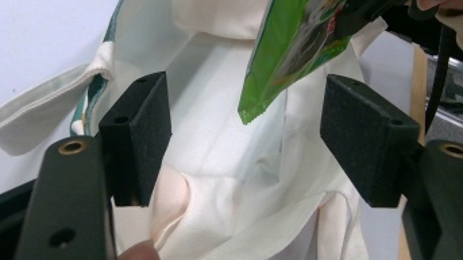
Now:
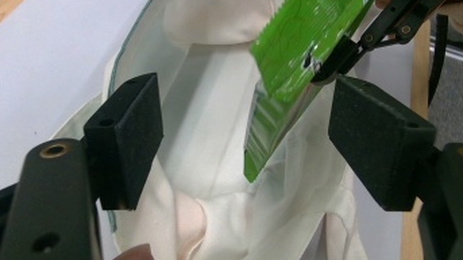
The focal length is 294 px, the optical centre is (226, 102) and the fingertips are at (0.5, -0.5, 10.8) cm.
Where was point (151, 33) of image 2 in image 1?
[156, 0]
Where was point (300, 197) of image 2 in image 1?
[293, 188]
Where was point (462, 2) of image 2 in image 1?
out of view
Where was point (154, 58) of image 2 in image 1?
[154, 29]
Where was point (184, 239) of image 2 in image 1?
[161, 212]
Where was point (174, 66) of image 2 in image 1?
[175, 47]
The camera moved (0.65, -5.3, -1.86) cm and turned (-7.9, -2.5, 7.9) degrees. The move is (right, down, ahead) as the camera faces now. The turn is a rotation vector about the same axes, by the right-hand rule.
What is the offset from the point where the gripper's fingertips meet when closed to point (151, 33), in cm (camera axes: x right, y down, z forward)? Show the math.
Same point in image 1: (156, 0)
Lens distortion: small
Without the rotation = (156, 0) rotated by (7.9, 2.5, -7.9) degrees = (149, -36)
Disparity in y = -36 - 33 = -69 px
Pixels from centre = -36 - 102 = -138 px
Depth = (focal length * move down - pixels from centre * move ahead) / disparity = (294 * (-5.3) - (-138) * (-1.86)) / (-69) = (-1558.2 - 256.68) / (-69) = -1814.88 / (-69) = 26.3 cm
Right of the camera = (x - centre x) * depth / focal length = (151 - 226) * 26.3 / 294 = -6.7 cm
Down from the camera = (y - centre y) * depth / focal length = (33 - 102) * 26.3 / 294 = -6.2 cm
Offset = (right, down, depth) - fingertips = (-6.7, -6.2, 26.3) - (0.5, -0.5, 10.8) = (-7.2, -5.7, 15.5) cm
Would the fingertips close on that exact spot? no
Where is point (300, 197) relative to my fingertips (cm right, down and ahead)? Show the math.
Same point in image 1: (293, 188)
Lens distortion: small
Without the rotation = (293, 188) rotated by (7.9, 2.5, -7.9) degrees = (313, 136)
Disparity in y = 136 - 197 = -61 px
Pixels from centre = 136 - 102 = 34 px
Depth = (focal length * move down - pixels from centre * move ahead) / disparity = (294 * (-5.3) - 34 * (-1.86)) / (-61) = (-1558.2 - (-63.24)) / (-61) = -1494.96 / (-61) = 24.5 cm
Right of the camera = (x - centre x) * depth / focal length = (300 - 226) * 24.5 / 294 = 6.2 cm
Down from the camera = (y - centre y) * depth / focal length = (197 - 102) * 24.5 / 294 = 7.9 cm
Offset = (right, down, depth) - fingertips = (6.2, 7.9, 24.5) - (0.5, -0.5, 10.8) = (5.7, 8.4, 13.7) cm
Would the fingertips close on that exact spot? no
